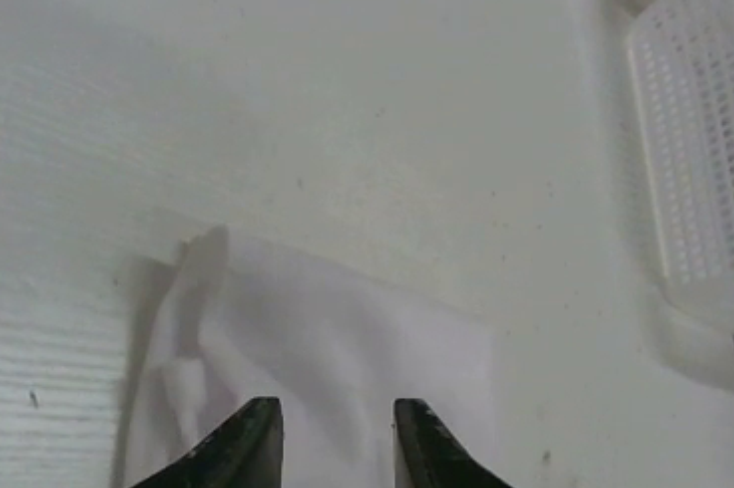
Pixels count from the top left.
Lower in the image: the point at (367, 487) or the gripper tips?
The point at (367, 487)
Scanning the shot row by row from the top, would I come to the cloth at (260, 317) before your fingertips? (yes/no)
Yes
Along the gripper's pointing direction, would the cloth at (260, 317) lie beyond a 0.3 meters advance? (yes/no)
No
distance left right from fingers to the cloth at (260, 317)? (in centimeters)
Left: 3.3 centimeters
